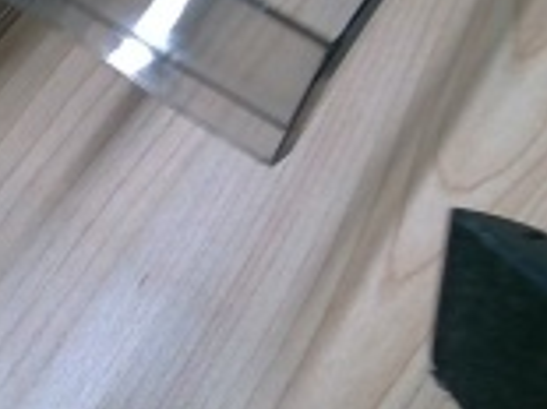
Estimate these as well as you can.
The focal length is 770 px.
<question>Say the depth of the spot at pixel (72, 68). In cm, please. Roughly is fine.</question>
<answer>20 cm</answer>
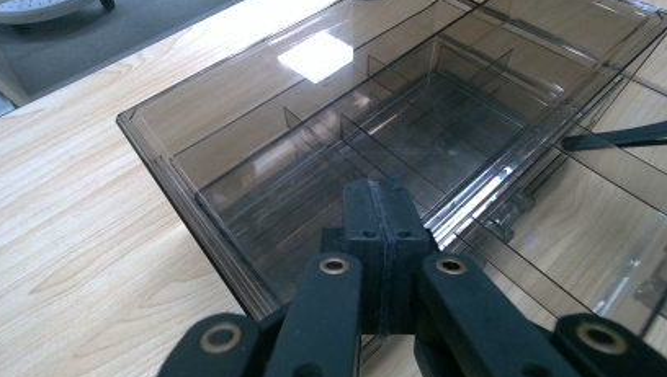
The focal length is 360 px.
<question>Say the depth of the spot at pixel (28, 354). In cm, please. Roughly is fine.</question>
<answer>20 cm</answer>
